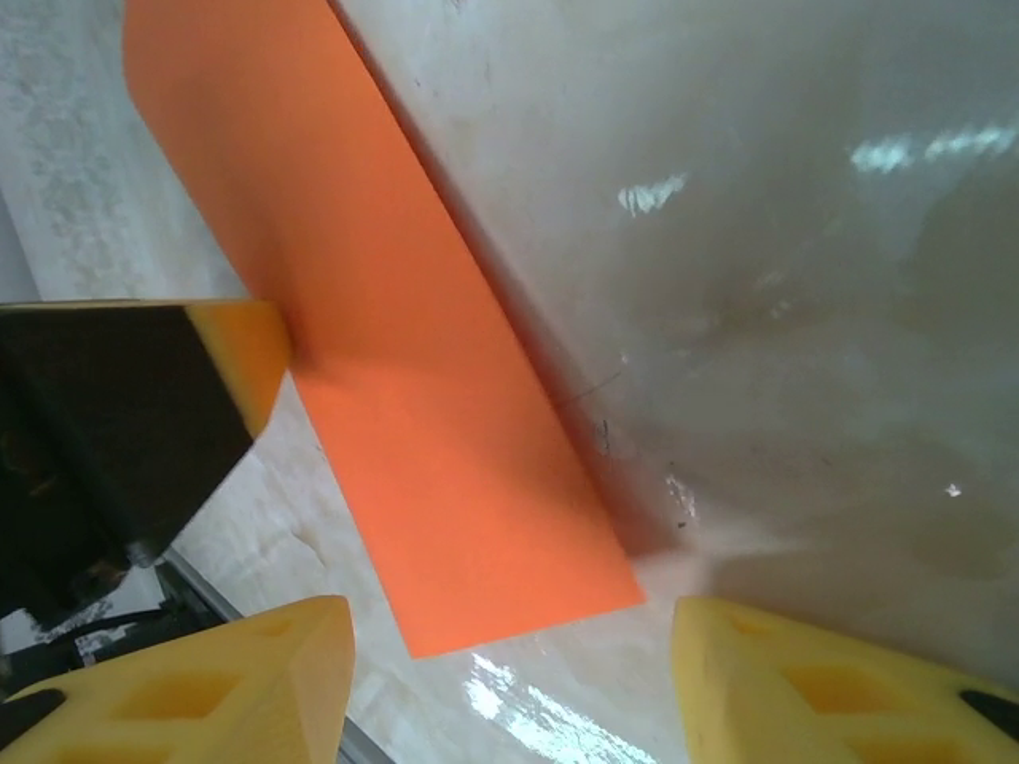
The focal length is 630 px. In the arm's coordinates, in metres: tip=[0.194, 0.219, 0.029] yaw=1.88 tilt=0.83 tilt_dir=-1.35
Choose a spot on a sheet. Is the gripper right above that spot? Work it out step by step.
Sheet: at (414, 414)
Where the gripper would land: (601, 566)
Offset right in the picture ≈ -0.052 m
Offset up in the picture ≈ 0.012 m
Picture right, in the arm's axes = (cos(yaw), sin(yaw)) = (cos(1.88), sin(1.88)) = (-0.304, 0.953)
Picture up, in the arm's axes = (-sin(yaw), cos(yaw)) = (-0.953, -0.304)
Move = offset right * picture right + offset up * picture up = -0.052 * (-0.304, 0.953) + 0.012 * (-0.953, -0.304) = (0.004, -0.053) m
New position = tip + move = (0.194, 0.219) + (0.004, -0.053) = (0.198, 0.166) m
Distance to move = sqrt(0.004^2 + (-0.053)^2) = 0.053 m
Lined up (within 0.02 m)? 0.053 >= 0.02, so no
